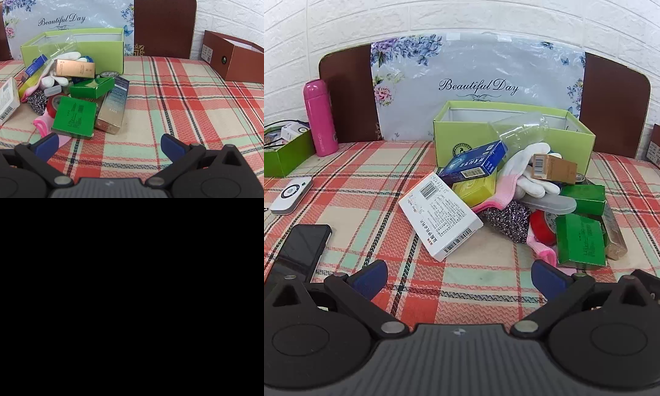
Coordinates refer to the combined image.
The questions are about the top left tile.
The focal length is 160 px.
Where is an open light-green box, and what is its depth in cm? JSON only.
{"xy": [74, 51], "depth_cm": 33.9}
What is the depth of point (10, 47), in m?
0.530
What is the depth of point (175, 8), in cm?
42.3
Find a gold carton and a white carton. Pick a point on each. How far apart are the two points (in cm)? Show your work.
Gold carton: at (113, 107), depth ≈ 26.8 cm
White carton: at (7, 102), depth ≈ 26.3 cm
Gap across the image ≈ 20.4 cm
Depth gap = 26.8 − 26.3 = 0.5 cm
Distance = √(gap across the image² + depth gap²) = √(20.4² + 0.5²) = 20.4 cm
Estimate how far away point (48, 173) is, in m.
0.061
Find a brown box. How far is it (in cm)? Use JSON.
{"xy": [239, 57], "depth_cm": 32.4}
